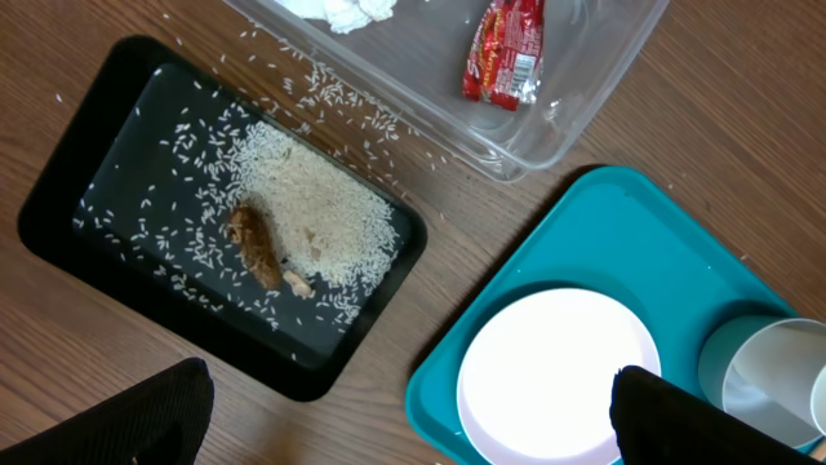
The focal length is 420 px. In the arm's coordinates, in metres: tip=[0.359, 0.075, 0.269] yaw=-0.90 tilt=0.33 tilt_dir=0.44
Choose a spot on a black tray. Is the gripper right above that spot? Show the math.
Black tray: at (110, 160)
Spot straight below the gripper: (388, 231)
Error right in the image ≈ -0.230 m
Error up in the image ≈ 0.059 m
Image right, in the arm's axes = (cos(yaw), sin(yaw)) = (cos(-0.90), sin(-0.90)) = (0.622, -0.783)
Image up, in the arm's axes = (-sin(yaw), cos(yaw)) = (0.783, 0.622)
Move = error right * image right + error up * image up = -0.230 * (0.622, -0.783) + 0.059 * (0.783, 0.622) = (-0.097, 0.217) m
Target = tip + move = (0.359, 0.075) + (-0.097, 0.217) = (0.262, 0.292) m
Distance to move = sqrt((-0.097)^2 + 0.217^2) = 0.238 m
Lined up (within 0.02 m)? 0.238 >= 0.02, so no
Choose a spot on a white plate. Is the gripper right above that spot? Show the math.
White plate: at (549, 350)
Spot straight below the gripper: (388, 231)
Error right in the image ≈ 0.149 m
Error up in the image ≈ -0.110 m
Image right, in the arm's axes = (cos(yaw), sin(yaw)) = (cos(-0.90), sin(-0.90)) = (0.622, -0.783)
Image up, in the arm's axes = (-sin(yaw), cos(yaw)) = (0.783, 0.622)
Move = error right * image right + error up * image up = 0.149 * (0.622, -0.783) + (-0.110) * (0.783, 0.622) = (0.007, -0.185) m
Target = tip + move = (0.359, 0.075) + (0.007, -0.185) = (0.366, -0.110) m
Distance to move = sqrt(0.007^2 + (-0.185)^2) = 0.185 m
Lined up (within 0.02 m)? 0.185 >= 0.02, so no
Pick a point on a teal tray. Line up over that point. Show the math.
Teal tray: at (617, 244)
Spot straight below the gripper: (388, 231)
Error right in the image ≈ 0.208 m
Error up in the image ≈ -0.012 m
Image right, in the arm's axes = (cos(yaw), sin(yaw)) = (cos(-0.90), sin(-0.90)) = (0.622, -0.783)
Image up, in the arm's axes = (-sin(yaw), cos(yaw)) = (0.783, 0.622)
Move = error right * image right + error up * image up = 0.208 * (0.622, -0.783) + (-0.012) * (0.783, 0.622) = (0.120, -0.170) m
Target = tip + move = (0.359, 0.075) + (0.120, -0.170) = (0.479, -0.095) m
Distance to move = sqrt(0.120^2 + (-0.170)^2) = 0.208 m
Lined up to begin with (within 0.02 m)? 0.208 >= 0.02, so no
